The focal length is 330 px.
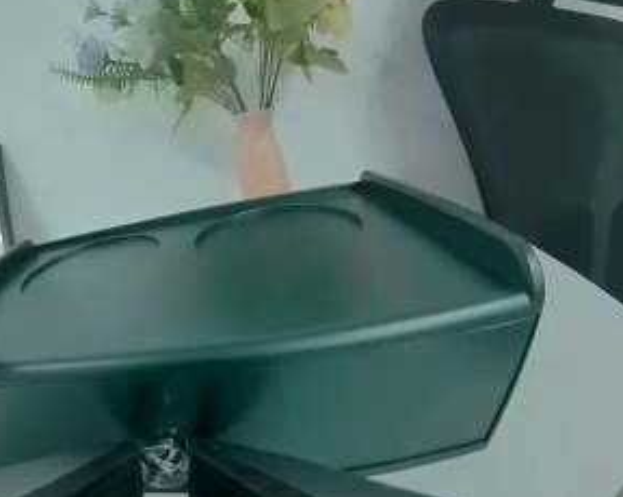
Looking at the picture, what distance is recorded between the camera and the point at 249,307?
0.368ft

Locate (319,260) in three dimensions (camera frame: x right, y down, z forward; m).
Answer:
(0.003, 0.005, 0.141)

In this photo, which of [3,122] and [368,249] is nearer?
[368,249]

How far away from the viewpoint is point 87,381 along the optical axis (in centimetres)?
7.4

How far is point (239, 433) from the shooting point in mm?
104

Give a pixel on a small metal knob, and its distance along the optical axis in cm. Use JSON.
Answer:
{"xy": [167, 461], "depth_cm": 8.9}

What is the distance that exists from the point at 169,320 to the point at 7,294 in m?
0.10

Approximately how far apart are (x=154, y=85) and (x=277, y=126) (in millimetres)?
181

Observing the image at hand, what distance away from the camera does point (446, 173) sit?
0.54 m

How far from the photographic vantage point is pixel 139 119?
0.40m

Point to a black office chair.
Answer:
[561, 117]

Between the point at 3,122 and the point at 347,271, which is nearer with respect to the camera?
the point at 347,271

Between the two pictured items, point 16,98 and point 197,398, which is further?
point 16,98

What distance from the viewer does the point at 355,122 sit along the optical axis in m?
0.48

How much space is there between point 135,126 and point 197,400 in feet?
1.40

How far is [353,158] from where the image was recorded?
0.50 meters

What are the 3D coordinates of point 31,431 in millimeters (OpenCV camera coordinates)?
(-103, 74, 83)

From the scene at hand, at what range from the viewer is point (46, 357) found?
0.07 m

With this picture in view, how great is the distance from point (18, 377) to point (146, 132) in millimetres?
418
